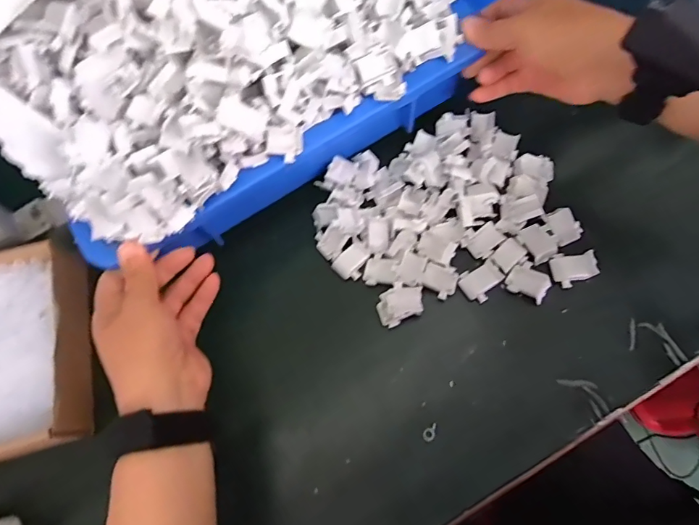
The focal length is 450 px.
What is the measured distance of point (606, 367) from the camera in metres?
0.363

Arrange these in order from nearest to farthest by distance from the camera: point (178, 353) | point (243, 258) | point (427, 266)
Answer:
point (178, 353), point (427, 266), point (243, 258)

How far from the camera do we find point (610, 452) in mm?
459

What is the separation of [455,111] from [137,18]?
27.8cm

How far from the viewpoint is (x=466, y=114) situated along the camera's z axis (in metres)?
0.431

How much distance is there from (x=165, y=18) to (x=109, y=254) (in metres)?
0.174

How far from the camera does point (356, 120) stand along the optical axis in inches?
14.44

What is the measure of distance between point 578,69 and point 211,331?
36.9 cm

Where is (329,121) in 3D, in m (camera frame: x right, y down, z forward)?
(-0.016, -0.115, 0.367)

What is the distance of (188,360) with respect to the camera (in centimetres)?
31.3

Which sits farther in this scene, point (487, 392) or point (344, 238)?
point (344, 238)

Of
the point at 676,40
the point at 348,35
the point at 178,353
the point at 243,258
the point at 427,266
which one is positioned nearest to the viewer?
the point at 676,40

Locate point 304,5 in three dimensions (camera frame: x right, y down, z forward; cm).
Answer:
(-3.2, -18.4, 32.3)

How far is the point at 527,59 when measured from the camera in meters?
0.358

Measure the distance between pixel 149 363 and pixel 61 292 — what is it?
14.9cm

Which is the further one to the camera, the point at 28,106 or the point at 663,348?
the point at 663,348

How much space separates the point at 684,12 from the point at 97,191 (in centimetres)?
38.1

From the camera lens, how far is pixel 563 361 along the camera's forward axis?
0.367 metres

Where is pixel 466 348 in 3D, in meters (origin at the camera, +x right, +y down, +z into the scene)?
(0.097, 0.071, 0.375)

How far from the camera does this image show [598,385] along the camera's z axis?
1.178 feet

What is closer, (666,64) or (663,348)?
(666,64)

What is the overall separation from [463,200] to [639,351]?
187 mm

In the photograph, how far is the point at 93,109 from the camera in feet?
1.101
